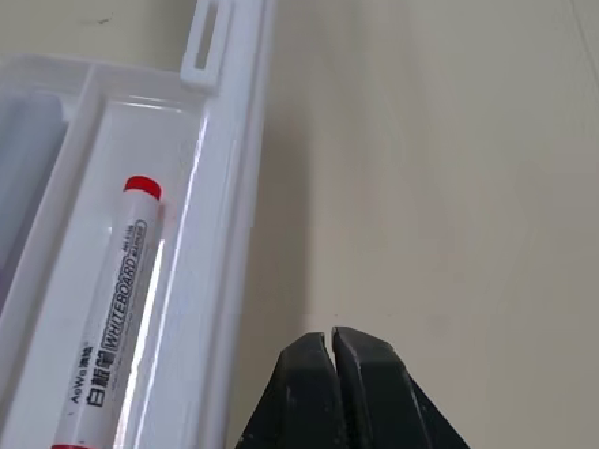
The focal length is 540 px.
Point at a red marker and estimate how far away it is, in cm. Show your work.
Position in the image: (85, 434)
Opposite edges: (72, 372), (117, 384)
Span in the image = √((117 − 72)² + (384 − 372)²) = 47 px
Physical span ≈ 1.3 cm
Depth = focal length × physical span / span in the image = 540 × 1.3 / 47 = 14.9 cm
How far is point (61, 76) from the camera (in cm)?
22.1
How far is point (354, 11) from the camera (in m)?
0.28
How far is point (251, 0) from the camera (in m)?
0.12
